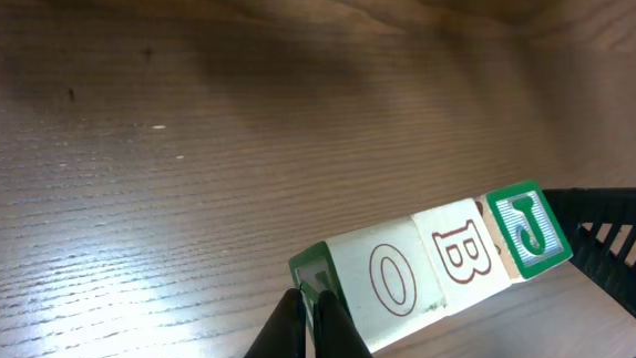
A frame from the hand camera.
**Which is further off, the spot at <335, 134> or the spot at <163, 50>? Use a full sentence.**
Out of the spot at <335, 134> and the spot at <163, 50>, the one further from the camera is the spot at <335, 134>.

**Which is further off, the spot at <181, 330> or the spot at <541, 20>? Use a full sentence.**
Out of the spot at <181, 330> and the spot at <541, 20>, the one further from the camera is the spot at <541, 20>.

**Which is further off, the spot at <473, 1> or the spot at <296, 29>? Use a full sentence.**
Out of the spot at <473, 1> and the spot at <296, 29>, the one further from the camera is the spot at <473, 1>.

**How far apart are the spot at <181, 330> and the spot at <460, 315> in real space, point to point? Give it in millimetres. Use a full sentence.**
Going straight from the spot at <181, 330> to the spot at <460, 315> covers 242mm.

**Checking: how far is the spot at <296, 29> from the spot at <335, 134>? Give it in millimetres. Use a full sentence.**
The actual distance between the spot at <296, 29> and the spot at <335, 134> is close to 66mm.

